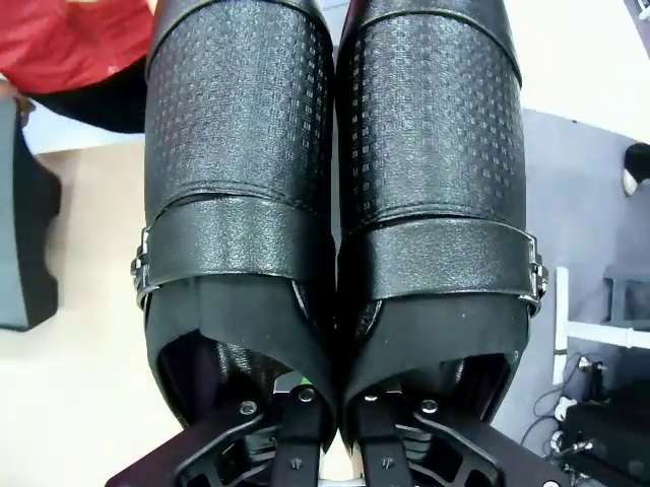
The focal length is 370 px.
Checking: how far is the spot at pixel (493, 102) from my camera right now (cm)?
Depth: 10.4 centimeters.
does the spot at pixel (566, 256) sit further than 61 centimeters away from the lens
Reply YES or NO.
YES
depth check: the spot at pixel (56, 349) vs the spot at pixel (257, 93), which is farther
The spot at pixel (56, 349) is deeper.
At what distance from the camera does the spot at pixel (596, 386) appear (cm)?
111.7 centimeters, roughly.
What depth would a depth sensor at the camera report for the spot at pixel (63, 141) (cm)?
I'd estimate 106.9 centimeters.
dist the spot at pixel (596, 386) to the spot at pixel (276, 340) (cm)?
They're about 158.3 centimeters apart.
